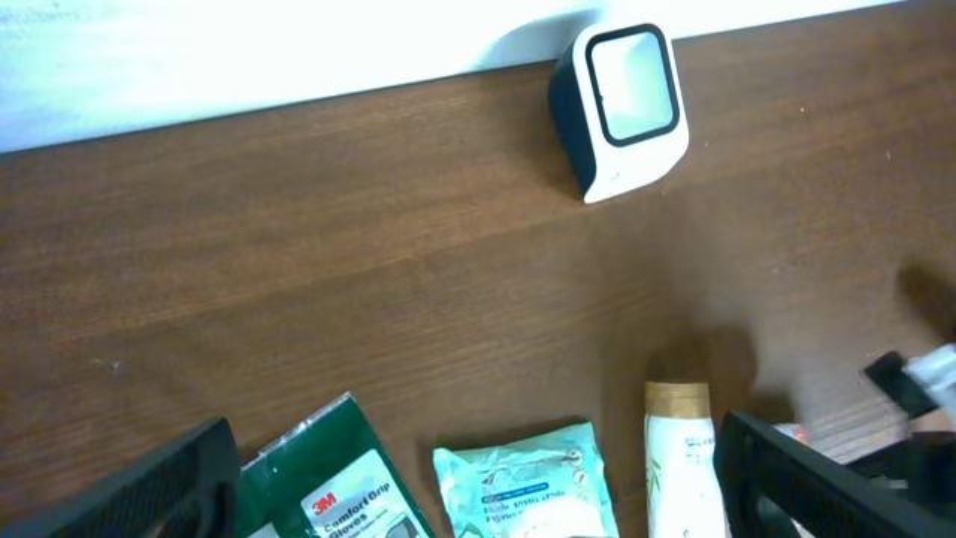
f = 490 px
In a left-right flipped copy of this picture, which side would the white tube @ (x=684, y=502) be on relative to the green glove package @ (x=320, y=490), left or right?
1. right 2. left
2

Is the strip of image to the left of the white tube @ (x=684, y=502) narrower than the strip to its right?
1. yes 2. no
2

